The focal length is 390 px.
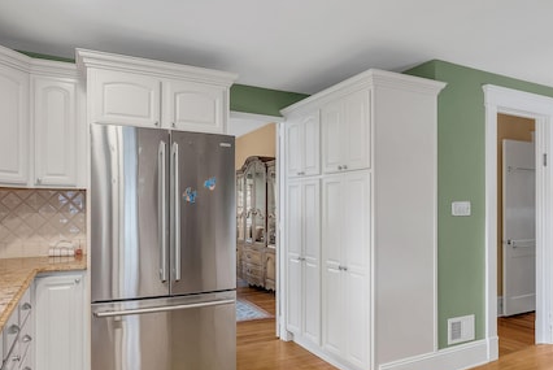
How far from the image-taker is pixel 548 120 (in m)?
3.85

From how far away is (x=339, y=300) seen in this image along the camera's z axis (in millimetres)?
3128

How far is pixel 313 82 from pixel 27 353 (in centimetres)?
302

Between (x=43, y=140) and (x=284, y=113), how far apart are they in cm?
213

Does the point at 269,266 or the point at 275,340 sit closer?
the point at 275,340

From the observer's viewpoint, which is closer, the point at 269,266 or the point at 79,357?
the point at 79,357

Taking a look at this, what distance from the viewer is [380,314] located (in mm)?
2782

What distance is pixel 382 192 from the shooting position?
9.26ft

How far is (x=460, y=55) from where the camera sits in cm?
309

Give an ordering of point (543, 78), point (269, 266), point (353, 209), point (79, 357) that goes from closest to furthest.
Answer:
point (79, 357), point (353, 209), point (543, 78), point (269, 266)

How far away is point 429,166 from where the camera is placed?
305cm

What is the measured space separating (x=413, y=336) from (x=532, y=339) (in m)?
1.82

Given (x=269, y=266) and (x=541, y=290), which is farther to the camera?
(x=269, y=266)

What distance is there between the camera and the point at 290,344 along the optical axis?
372 cm

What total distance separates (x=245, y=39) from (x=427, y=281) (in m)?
2.24

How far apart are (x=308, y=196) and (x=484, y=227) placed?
152 centimetres

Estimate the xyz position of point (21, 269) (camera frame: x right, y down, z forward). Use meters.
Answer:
(-1.55, 0.51, 2.30)

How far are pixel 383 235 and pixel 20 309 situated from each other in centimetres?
225

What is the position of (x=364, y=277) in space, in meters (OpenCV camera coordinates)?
(0.64, 0.68, 2.86)

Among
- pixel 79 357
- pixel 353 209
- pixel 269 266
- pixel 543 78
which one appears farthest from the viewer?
pixel 269 266

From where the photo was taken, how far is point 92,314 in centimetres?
234

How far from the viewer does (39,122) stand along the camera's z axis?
2.64 meters

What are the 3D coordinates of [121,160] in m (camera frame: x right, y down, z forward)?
(-0.98, -0.15, 2.43)
